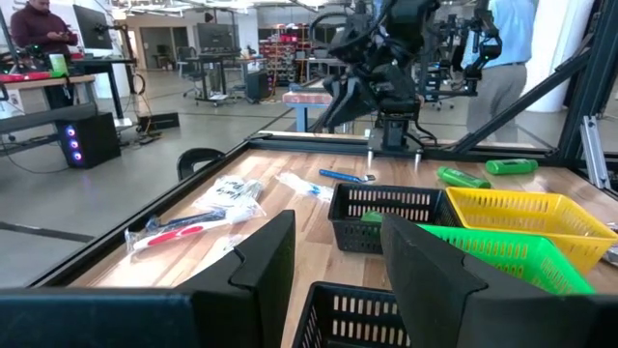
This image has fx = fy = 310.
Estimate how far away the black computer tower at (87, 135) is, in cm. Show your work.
Physical size: about 43.3 cm
Edges: (83, 118), (94, 166)
Apparent size = sqrt((94 - 83)^2 + (166 - 118)^2) = 49 px
Depth = focal length * physical size / apparent size = 310 * 43.3 / 49 = 273.9 cm
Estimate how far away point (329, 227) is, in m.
0.449
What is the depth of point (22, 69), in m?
2.831
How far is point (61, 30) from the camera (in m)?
3.026
